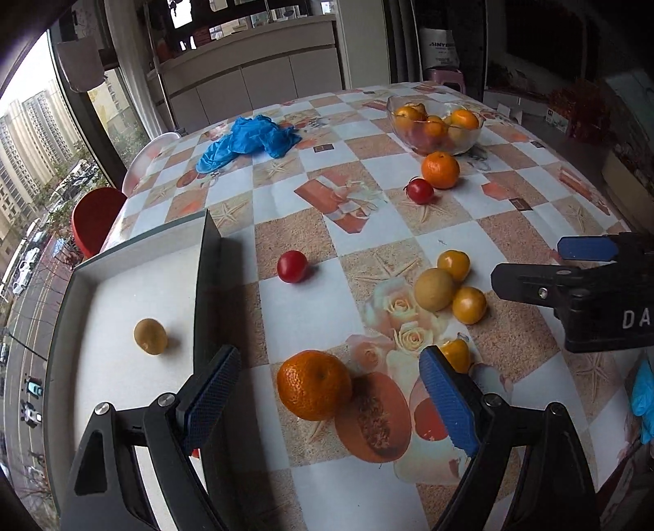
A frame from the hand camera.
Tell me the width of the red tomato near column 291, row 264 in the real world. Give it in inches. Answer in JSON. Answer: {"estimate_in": 0.8}
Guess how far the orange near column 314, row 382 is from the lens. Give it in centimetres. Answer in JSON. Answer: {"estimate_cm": 10.8}
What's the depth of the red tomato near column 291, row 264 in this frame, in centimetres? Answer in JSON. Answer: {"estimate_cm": 16.9}
